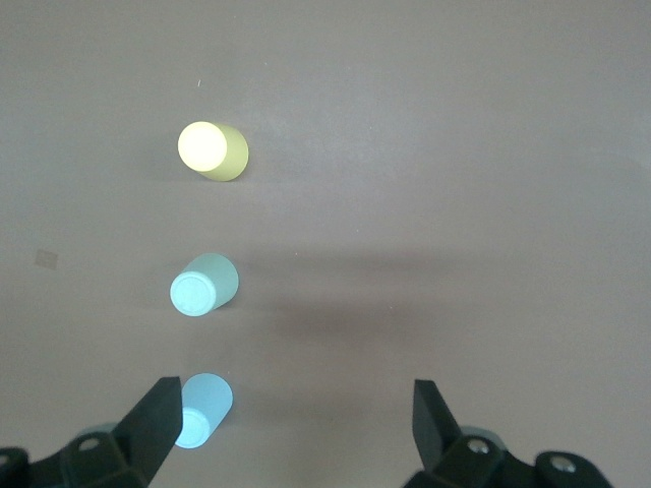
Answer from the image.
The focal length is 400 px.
[request] Which of the two, point (105, 460) or point (212, 358), is further from the camera?
[reply] I think point (212, 358).
[request] Give me the range from the camera to point (490, 319).
[reply] Maybe 0.565 meters.
[request] Give an estimate of the distance between point (212, 358) and point (105, 460).
[reply] ~0.498 meters
[request] Using depth, how far is point (603, 124) from point (490, 319)?
[reply] Just about 0.306 meters.
[request] Tell me the distance from the viewpoint to point (500, 441).
[reply] It's roughly 0.591 meters from the lens.
[request] How far does point (303, 168) sit from point (500, 441)?
[reply] I'd say 0.502 meters.
